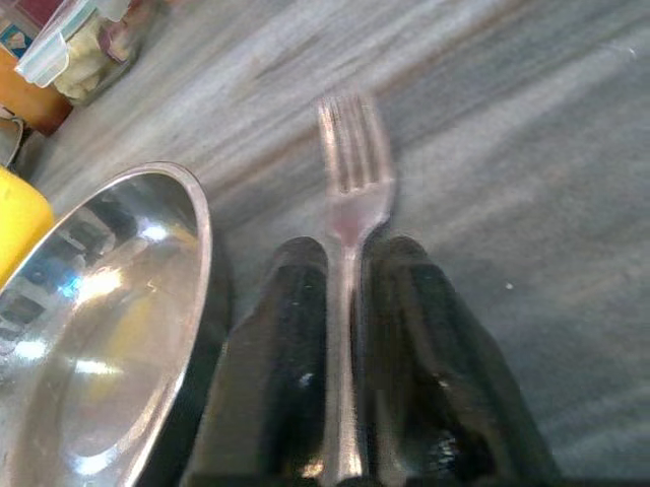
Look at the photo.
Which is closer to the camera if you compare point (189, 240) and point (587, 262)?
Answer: point (587, 262)
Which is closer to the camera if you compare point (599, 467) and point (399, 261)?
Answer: point (599, 467)
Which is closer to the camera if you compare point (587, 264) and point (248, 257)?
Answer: point (587, 264)
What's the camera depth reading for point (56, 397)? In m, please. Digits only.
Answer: 0.162
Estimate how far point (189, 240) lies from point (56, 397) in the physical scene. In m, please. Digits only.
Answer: 0.084
